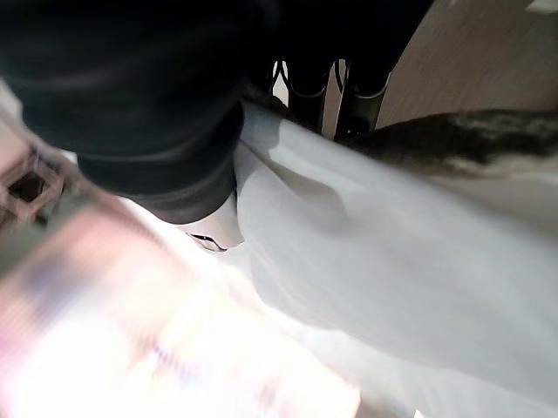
Prompt: Camera distance of the spot at 21,105? I need it in mm. Just the number.
Response: 72

Prompt: Straight-line distance, the spot at 21,105 to the spot at 542,333? I need it in mm. Just the number.
Response: 173

Prompt: What's the camera depth reading for the spot at 514,346? I need it in mm. Just the number.
Response: 98

Prompt: Taking depth into account, what's the distance between the spot at 227,98 and the spot at 514,346? I need it in mm. Just the number.
Response: 129

Prompt: From where the camera is, is the spot at 127,119 the more distant one compared to the spot at 542,333?
Response: no

